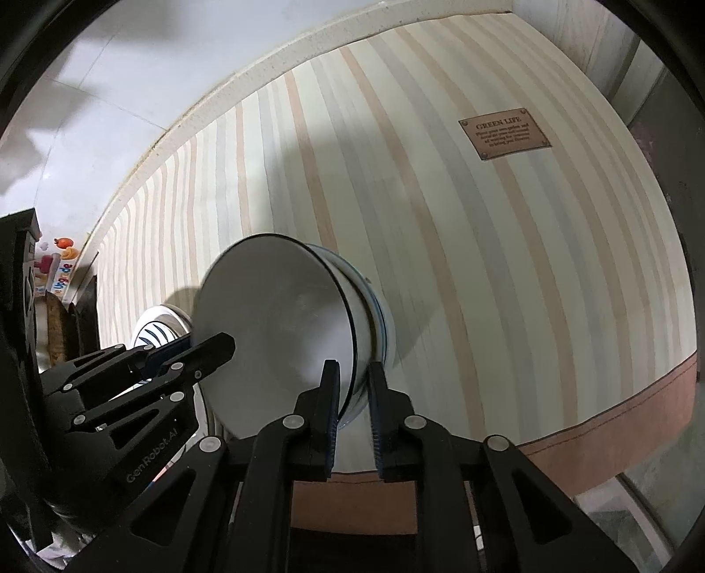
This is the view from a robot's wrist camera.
the point at (346, 245) observed depth: 8.8 inches
depth to the point at (562, 255): 6.3 inches
the point at (151, 231) depth: 13.5 inches
est. distance the point at (122, 371) to the point at (502, 246): 10.6 inches
